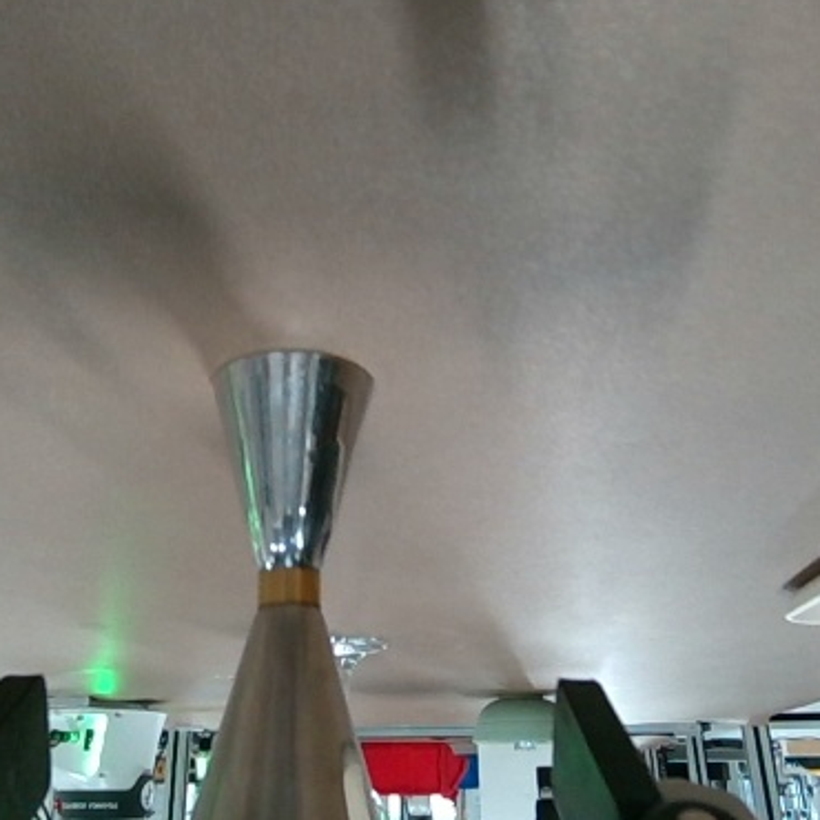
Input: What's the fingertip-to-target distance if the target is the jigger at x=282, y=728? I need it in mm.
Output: 8 mm
